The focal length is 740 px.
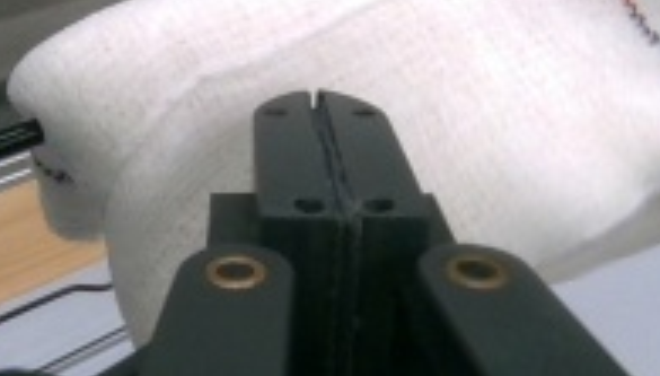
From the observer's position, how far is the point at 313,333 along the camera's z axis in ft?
0.28

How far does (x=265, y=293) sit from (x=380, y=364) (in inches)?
0.92

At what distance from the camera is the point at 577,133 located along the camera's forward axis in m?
0.15

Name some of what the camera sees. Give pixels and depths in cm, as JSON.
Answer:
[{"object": "white cloth", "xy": [401, 69], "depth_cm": 12.9}]

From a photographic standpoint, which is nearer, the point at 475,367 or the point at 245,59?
the point at 475,367

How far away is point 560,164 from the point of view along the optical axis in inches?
5.43

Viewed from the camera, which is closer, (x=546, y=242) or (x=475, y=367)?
(x=475, y=367)

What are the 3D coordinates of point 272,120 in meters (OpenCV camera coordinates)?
(-0.008, -0.009, 0.100)

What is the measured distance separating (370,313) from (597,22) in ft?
0.34

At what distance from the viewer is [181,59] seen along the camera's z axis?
116mm

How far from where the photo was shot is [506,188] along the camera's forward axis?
0.440ft

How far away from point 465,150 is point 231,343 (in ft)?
0.26

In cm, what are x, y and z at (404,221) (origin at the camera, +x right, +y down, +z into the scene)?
(0.8, 0.3, 8.1)

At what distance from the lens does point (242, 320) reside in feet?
0.21

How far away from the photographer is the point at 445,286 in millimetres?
70

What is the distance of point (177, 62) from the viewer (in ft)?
0.38

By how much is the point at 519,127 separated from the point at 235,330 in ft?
0.29
